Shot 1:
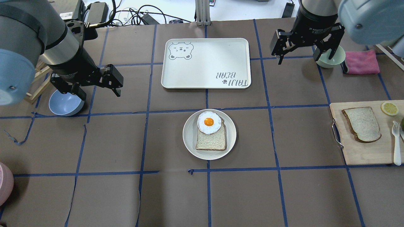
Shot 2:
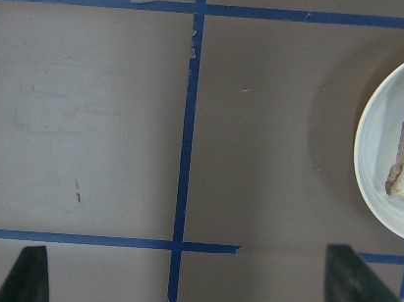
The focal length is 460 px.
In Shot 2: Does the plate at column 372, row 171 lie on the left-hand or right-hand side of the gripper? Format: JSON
{"value": "right"}

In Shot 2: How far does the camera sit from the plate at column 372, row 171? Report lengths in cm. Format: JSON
{"value_cm": 43.9}

